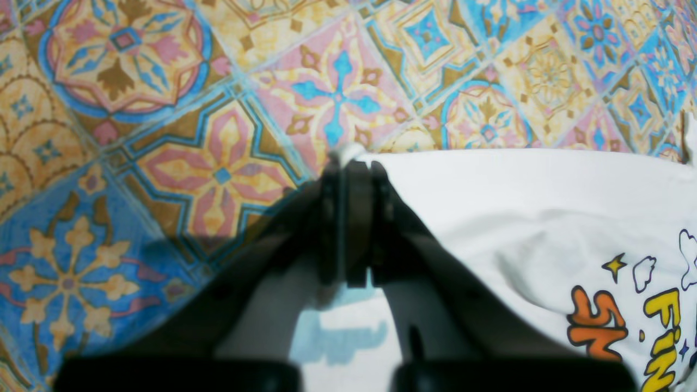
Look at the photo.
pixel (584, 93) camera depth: 27.5 cm
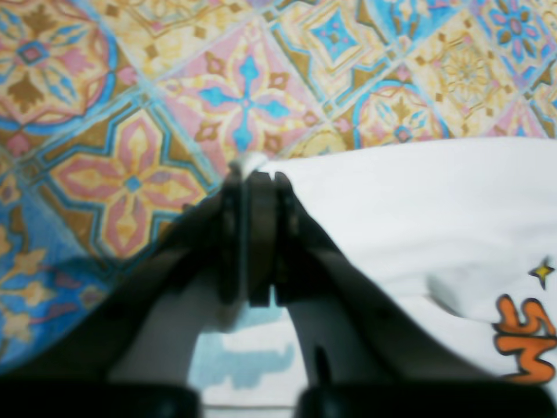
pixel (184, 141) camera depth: 19.5 cm
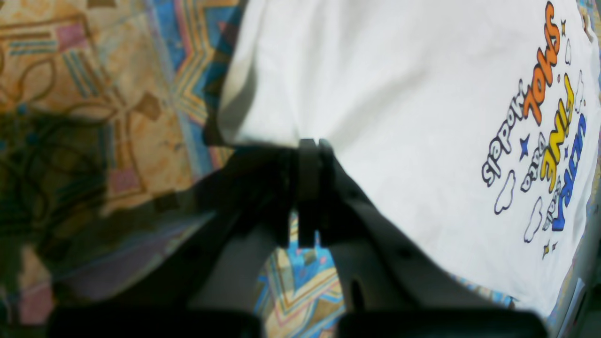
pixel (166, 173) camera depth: 9.2 cm
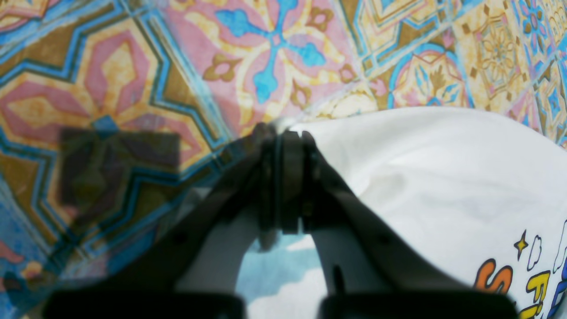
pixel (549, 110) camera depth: 23.5 cm
